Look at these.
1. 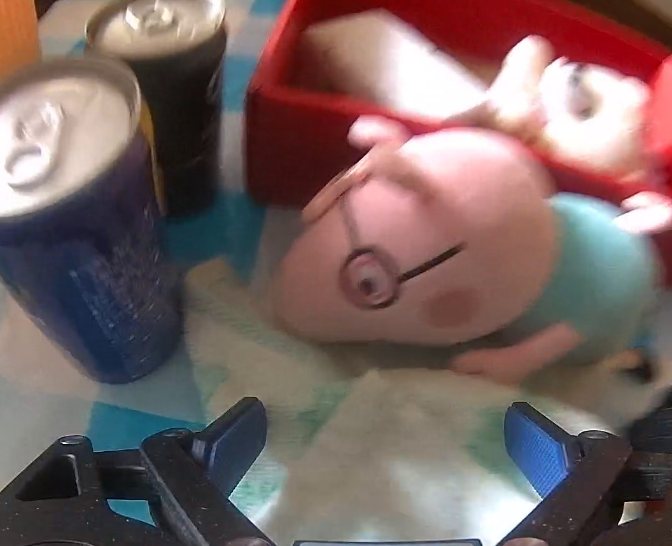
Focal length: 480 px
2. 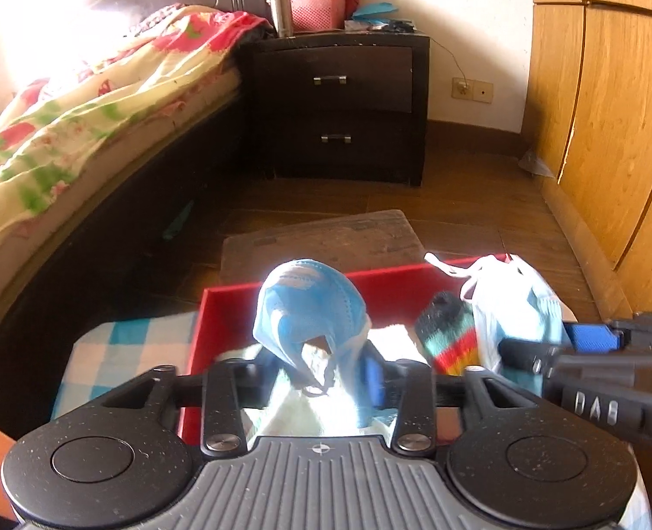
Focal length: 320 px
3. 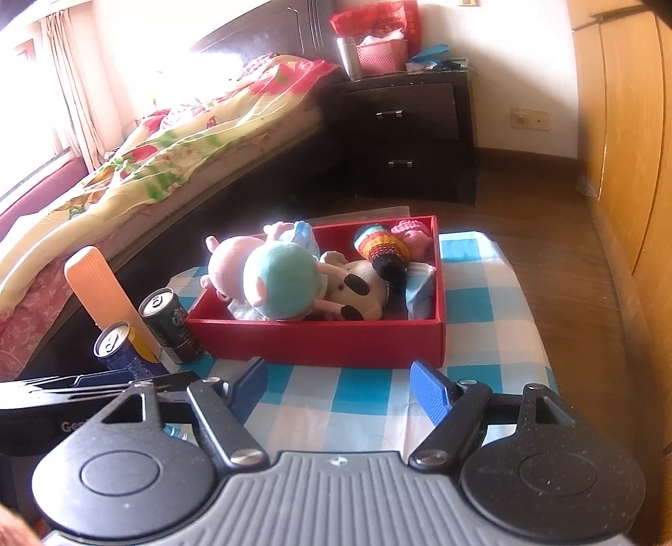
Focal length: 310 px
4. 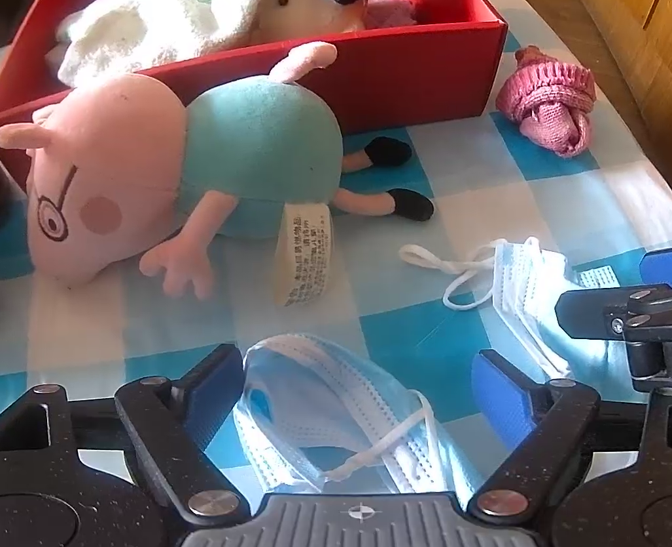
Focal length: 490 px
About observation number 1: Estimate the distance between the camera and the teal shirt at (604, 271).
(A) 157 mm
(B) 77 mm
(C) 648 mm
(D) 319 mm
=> (A) 157 mm
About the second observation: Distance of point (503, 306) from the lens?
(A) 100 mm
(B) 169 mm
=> (B) 169 mm
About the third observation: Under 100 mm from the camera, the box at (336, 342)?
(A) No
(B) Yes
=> (A) No
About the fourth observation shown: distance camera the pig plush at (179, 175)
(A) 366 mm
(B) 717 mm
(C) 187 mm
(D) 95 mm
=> (C) 187 mm
